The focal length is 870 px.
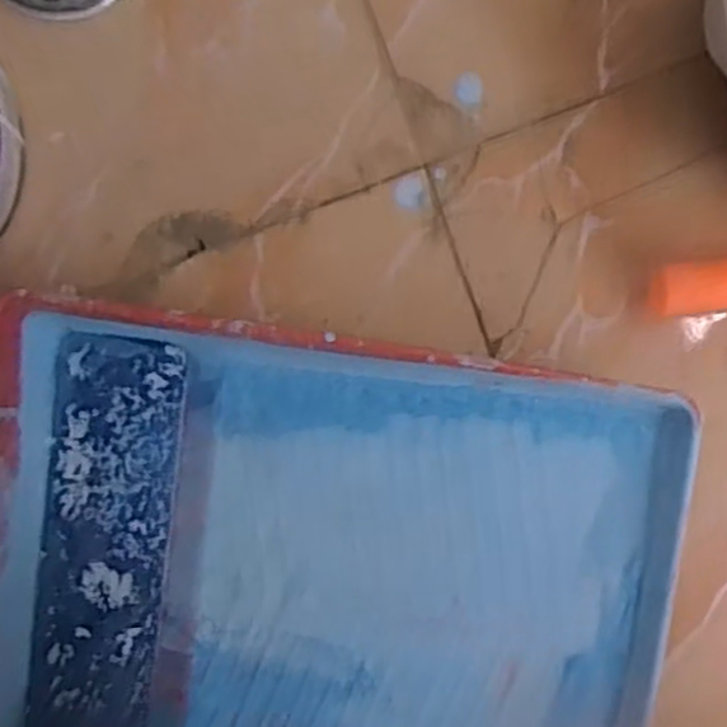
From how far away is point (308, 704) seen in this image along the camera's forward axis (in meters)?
0.47

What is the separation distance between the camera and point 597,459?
472 mm

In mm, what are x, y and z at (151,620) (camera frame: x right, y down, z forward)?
(-123, 151, 489)

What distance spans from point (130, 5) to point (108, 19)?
0.046ft

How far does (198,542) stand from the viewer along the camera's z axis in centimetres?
48.7

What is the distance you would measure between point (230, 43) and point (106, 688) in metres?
0.37

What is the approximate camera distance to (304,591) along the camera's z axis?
0.47 meters

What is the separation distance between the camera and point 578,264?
516mm

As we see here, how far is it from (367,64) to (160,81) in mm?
114

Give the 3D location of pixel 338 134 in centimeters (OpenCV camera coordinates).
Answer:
(-1.3, -12.0, 52.3)

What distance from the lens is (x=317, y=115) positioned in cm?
52.2

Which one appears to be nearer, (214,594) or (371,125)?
(214,594)

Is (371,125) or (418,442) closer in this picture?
(418,442)

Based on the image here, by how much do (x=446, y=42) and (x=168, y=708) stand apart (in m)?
0.41

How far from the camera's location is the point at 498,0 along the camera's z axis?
0.53m

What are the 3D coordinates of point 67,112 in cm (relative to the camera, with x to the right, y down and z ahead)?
(-16.0, -12.9, 51.7)

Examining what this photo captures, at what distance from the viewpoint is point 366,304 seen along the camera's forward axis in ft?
1.68

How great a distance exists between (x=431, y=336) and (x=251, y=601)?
183 mm

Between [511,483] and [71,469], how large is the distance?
9.70 inches

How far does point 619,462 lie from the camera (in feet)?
1.55

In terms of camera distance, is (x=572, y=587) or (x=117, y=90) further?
(x=117, y=90)
